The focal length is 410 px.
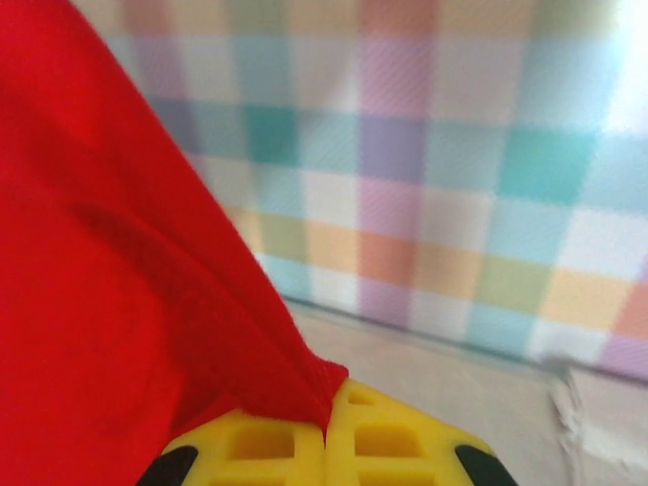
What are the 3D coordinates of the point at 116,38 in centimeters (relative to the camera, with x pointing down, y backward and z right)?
(-30.4, -60.2, -30.8)

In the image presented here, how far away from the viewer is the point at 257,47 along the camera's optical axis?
52.0 cm

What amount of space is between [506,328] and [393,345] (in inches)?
6.57

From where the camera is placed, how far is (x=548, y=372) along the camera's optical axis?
1.955 ft

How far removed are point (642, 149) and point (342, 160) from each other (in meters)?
0.330

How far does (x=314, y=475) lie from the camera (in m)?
0.055

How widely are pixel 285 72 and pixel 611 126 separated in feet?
1.214

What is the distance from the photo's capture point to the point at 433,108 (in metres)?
0.475

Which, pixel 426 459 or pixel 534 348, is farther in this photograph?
pixel 534 348

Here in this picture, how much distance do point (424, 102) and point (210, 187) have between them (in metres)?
0.381

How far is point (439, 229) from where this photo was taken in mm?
558

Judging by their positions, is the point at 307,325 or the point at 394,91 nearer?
the point at 394,91

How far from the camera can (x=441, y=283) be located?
60.5 centimetres

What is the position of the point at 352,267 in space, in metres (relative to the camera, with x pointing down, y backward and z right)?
(0.038, -0.657, 0.046)

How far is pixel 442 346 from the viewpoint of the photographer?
64.4cm

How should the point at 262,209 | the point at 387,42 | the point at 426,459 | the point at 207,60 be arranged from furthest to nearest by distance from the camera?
1. the point at 262,209
2. the point at 207,60
3. the point at 387,42
4. the point at 426,459

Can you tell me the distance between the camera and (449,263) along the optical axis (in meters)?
0.581
